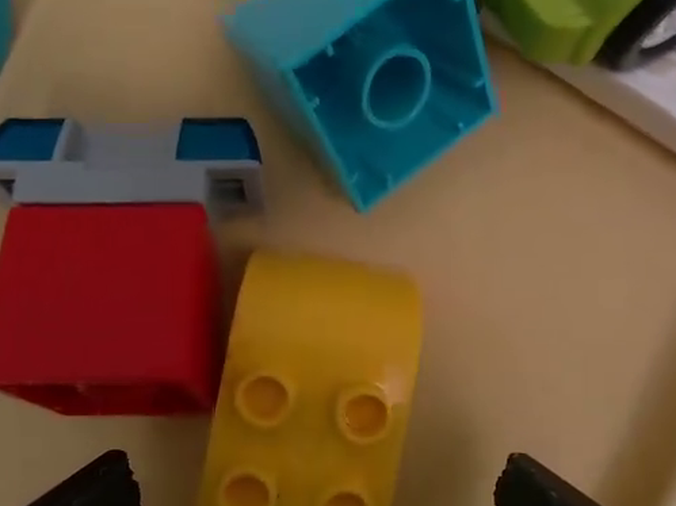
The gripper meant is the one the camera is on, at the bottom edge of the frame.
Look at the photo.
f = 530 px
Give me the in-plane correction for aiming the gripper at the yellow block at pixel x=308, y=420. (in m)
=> 0.001 m to the left, then 0.015 m up
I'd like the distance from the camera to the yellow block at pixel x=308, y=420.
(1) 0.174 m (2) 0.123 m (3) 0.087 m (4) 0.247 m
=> 3
